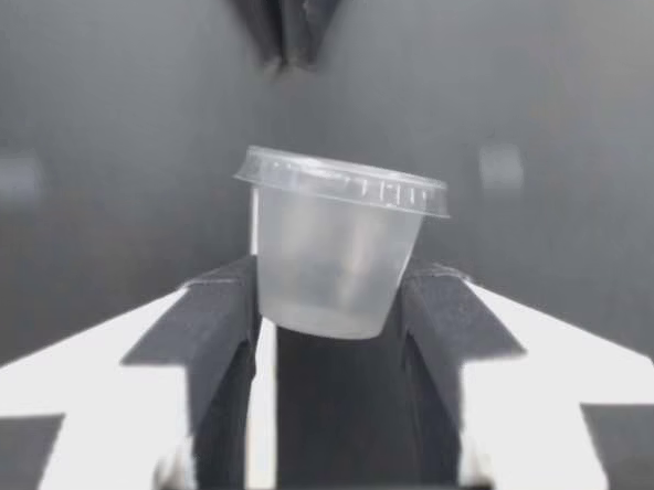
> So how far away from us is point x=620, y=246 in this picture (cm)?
28.2 cm or so.
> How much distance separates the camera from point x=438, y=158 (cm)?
Approximately 30.4 cm.
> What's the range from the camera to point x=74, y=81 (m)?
Around 0.329 m.
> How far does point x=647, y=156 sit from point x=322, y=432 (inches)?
About 7.3 in, straight-line.
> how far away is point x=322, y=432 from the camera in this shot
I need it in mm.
It's about 244 mm away.
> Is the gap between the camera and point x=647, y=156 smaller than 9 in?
No.
